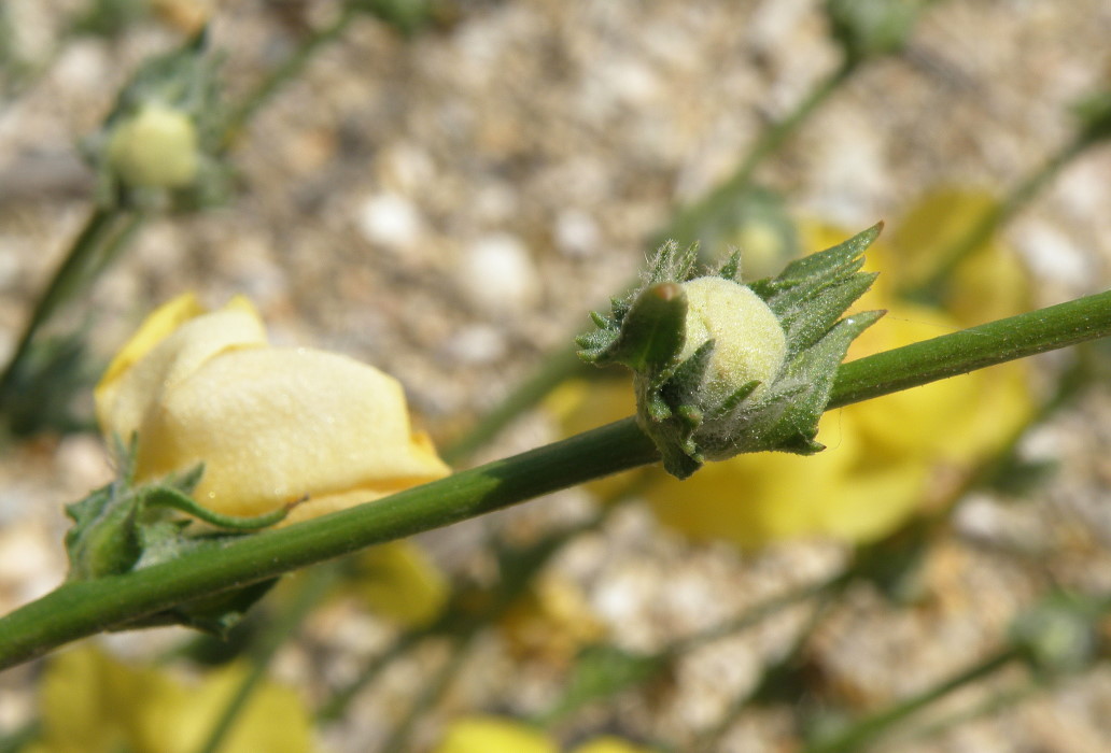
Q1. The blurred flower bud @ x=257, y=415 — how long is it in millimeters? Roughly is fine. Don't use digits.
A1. Seventeen millimetres.

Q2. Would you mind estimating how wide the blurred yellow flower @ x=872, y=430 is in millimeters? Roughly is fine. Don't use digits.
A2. Thirty millimetres.

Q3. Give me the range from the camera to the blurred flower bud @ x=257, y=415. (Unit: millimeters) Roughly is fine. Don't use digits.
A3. Eighty-five millimetres.

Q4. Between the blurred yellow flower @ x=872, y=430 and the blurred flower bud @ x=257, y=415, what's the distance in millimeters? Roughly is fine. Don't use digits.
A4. Fifty-four millimetres.

